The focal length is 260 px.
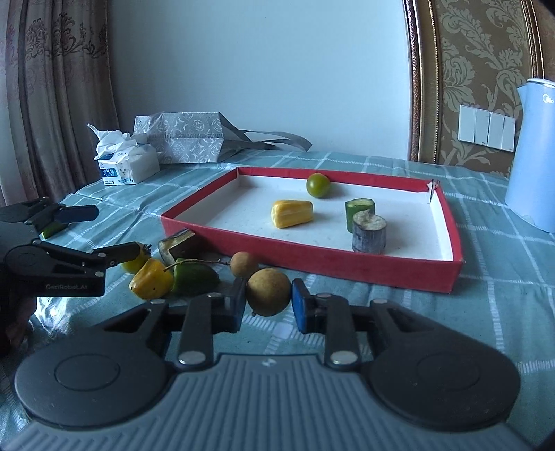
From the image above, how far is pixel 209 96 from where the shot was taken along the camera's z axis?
82.8cm

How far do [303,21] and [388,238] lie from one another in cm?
67.2

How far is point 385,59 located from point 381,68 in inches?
1.24

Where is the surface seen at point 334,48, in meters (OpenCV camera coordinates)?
(0.183, -0.474, 0.582)

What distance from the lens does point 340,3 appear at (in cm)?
50.1

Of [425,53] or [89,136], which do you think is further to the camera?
[89,136]

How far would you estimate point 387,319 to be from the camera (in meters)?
0.07

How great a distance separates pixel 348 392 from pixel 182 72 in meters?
1.04

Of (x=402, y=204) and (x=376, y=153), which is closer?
(x=402, y=204)

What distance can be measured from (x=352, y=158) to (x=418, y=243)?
32.8 centimetres

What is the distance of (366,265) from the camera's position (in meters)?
0.20

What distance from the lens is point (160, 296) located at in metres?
0.21

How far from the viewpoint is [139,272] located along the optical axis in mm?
212

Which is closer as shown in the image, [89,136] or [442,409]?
[442,409]

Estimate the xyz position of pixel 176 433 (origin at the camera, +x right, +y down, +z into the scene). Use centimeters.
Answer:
(-1.7, 3.8, 3.3)

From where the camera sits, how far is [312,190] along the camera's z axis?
0.35 meters

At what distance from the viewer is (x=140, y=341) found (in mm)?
59

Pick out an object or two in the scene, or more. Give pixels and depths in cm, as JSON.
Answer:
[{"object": "red tray", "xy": [312, 254], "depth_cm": 21.4}, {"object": "round brown fruit", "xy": [268, 291], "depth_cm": 12.1}]
